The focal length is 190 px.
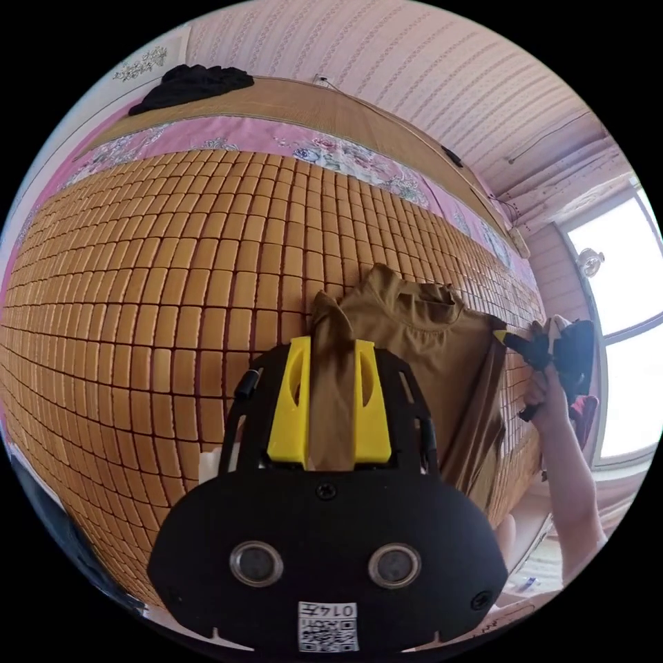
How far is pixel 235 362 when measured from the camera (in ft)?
0.475

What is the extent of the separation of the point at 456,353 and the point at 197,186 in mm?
422

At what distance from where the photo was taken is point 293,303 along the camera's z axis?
17.6 centimetres

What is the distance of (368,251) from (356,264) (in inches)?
1.24

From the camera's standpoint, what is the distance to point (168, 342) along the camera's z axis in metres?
0.126

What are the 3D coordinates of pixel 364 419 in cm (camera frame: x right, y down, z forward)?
(1.2, 3.2, 7.2)

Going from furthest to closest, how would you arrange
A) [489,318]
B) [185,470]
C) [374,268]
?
[489,318]
[374,268]
[185,470]

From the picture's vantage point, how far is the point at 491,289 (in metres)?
0.372

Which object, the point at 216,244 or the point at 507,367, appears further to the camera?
the point at 507,367

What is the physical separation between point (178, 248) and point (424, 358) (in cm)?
29.8

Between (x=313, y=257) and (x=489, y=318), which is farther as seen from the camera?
(x=489, y=318)

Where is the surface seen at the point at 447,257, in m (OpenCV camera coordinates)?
(0.211, -0.152, 0.310)

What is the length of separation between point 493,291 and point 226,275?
1.770ft

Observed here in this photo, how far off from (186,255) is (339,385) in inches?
7.53

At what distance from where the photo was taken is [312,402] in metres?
0.161

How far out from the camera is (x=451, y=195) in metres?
0.441

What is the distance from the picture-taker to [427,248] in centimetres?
29.0

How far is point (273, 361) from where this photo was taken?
0.096 meters

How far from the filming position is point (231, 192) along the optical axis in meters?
0.175

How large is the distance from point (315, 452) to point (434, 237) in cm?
38.7

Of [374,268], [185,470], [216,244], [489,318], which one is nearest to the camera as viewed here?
[185,470]

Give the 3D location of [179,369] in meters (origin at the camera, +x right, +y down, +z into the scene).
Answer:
(-0.124, 0.024, 0.126)

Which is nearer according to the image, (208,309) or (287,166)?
(208,309)
